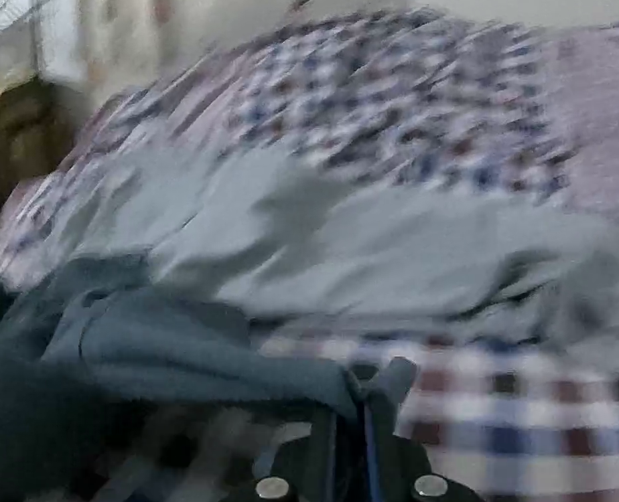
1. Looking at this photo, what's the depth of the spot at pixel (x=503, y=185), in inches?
19.9 inches
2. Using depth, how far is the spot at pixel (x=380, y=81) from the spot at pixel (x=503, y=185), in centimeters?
30.8 centimeters
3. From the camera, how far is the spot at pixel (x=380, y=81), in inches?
26.9 inches
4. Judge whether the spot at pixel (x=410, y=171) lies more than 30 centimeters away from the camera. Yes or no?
yes
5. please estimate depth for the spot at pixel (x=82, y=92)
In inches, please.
52.4 inches
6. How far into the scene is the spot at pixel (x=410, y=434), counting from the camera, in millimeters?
222 millimeters
